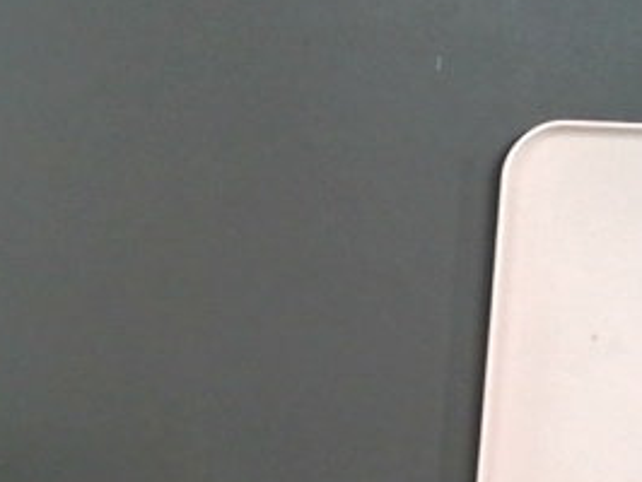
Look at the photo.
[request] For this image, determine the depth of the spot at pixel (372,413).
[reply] 20.8 in
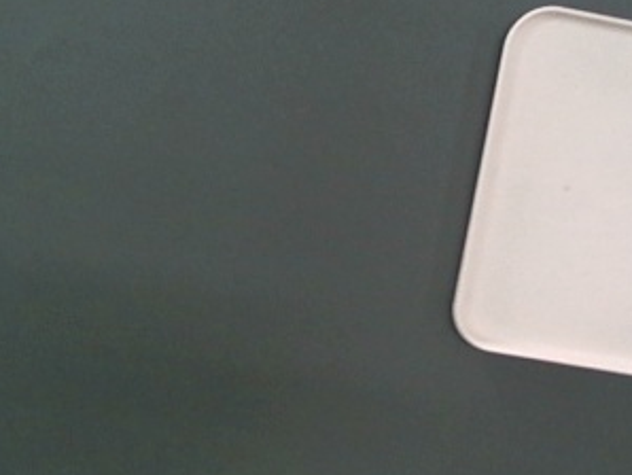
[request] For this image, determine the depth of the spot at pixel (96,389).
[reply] 25.1 in
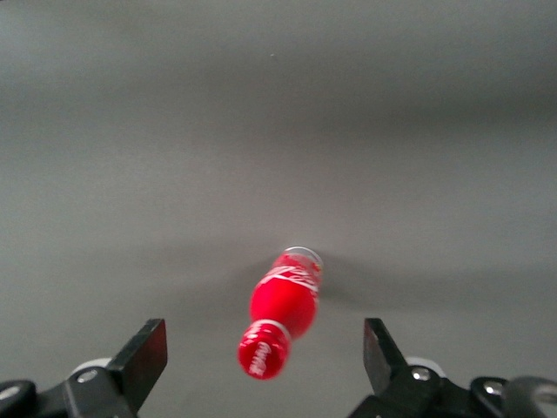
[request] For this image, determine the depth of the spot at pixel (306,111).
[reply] 13.1 in
